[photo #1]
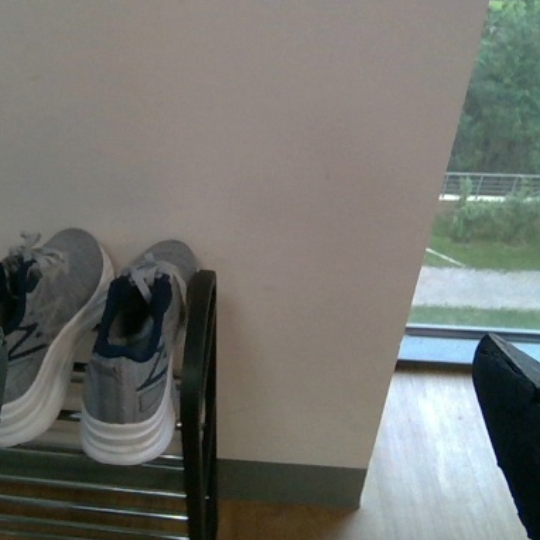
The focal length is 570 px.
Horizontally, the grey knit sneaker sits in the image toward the left.
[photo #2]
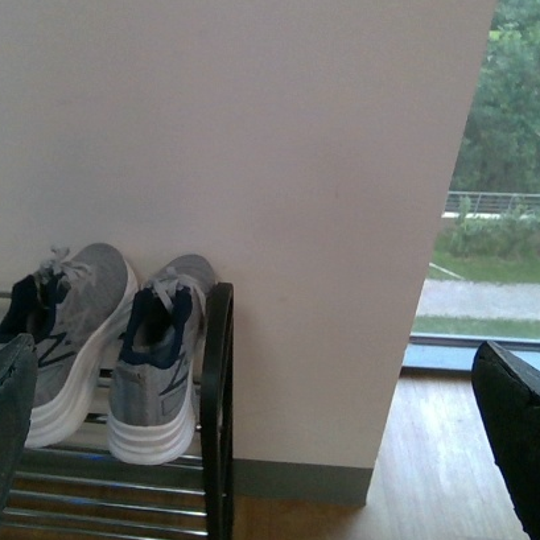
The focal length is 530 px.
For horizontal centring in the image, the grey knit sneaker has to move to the right.
